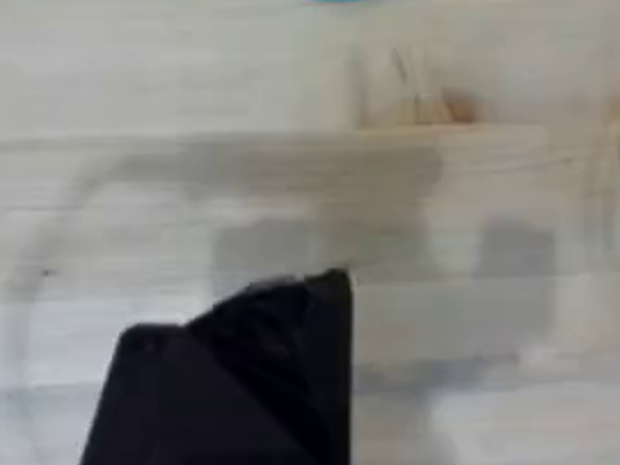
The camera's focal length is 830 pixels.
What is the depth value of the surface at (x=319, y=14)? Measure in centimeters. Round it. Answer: Approx. 48 cm.
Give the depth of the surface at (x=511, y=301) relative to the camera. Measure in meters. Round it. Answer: Approx. 0.49 m.
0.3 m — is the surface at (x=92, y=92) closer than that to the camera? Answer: No.
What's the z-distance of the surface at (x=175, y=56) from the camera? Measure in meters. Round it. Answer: Approx. 0.48 m.
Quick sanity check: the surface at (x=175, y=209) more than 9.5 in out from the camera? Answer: Yes.
